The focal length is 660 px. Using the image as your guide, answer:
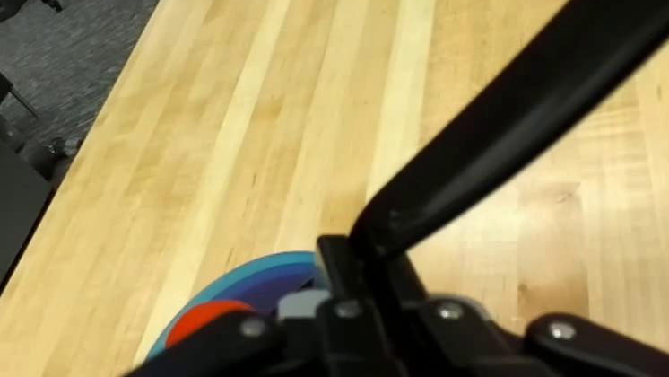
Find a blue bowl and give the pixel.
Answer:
(264, 286)

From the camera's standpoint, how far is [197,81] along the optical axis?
559mm

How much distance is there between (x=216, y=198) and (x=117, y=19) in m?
3.795

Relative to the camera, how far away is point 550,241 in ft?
0.972

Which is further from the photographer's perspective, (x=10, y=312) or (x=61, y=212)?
(x=61, y=212)

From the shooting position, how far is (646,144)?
0.307m

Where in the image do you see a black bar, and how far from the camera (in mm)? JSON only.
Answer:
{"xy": [532, 105], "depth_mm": 107}

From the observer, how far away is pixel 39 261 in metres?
0.488

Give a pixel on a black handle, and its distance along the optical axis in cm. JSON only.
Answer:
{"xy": [566, 68], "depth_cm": 10.2}

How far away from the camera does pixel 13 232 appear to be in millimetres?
2547

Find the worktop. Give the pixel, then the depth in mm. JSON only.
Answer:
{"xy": [639, 265], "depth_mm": 272}

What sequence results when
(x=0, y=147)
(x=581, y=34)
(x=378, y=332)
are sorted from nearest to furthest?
(x=581, y=34) → (x=378, y=332) → (x=0, y=147)

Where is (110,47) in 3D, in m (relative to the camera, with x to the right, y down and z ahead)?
(-1.268, -0.805, 3.630)

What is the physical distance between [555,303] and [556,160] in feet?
0.254

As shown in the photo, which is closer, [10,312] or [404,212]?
[404,212]

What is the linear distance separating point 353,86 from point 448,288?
18.2cm

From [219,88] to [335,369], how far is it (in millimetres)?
457

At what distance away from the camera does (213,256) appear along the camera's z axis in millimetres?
397

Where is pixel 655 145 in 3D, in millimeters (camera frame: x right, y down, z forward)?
(136, -18, 304)

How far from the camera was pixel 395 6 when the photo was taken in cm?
48.1

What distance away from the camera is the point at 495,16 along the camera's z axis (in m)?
0.417
